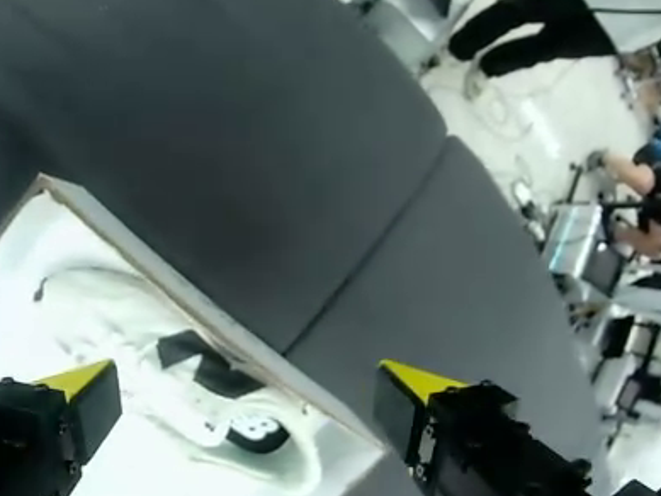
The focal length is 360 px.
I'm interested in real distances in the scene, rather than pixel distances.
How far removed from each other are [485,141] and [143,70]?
1505 millimetres

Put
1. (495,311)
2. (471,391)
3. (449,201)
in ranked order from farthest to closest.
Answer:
1. (495,311)
2. (449,201)
3. (471,391)

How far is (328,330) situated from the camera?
38.2cm

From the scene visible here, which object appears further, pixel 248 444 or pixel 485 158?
pixel 485 158

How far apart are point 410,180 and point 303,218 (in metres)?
0.141

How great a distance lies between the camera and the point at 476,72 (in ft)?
4.596

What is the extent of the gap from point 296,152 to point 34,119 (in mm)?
274

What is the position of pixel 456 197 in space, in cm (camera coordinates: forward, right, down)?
(44.1, 16.4, -6.2)

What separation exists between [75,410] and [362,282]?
13.35 inches

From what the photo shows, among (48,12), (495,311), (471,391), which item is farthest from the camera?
(495,311)

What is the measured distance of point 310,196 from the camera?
36.4 cm

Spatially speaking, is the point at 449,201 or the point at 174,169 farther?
the point at 449,201

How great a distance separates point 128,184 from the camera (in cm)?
29.2

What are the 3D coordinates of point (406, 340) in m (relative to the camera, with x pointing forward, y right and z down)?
(0.425, 0.097, 0.112)

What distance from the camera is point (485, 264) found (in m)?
0.470

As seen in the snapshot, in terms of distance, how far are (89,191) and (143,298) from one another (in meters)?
0.119

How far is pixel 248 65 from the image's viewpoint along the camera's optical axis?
0.329 meters

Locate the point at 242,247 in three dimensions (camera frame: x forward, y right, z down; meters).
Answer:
(0.340, -0.085, -0.001)

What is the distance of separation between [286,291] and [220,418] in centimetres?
14.7

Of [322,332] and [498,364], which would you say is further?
[498,364]

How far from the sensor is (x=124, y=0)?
0.882 ft

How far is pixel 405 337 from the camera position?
0.423m

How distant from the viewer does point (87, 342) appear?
0.226 meters
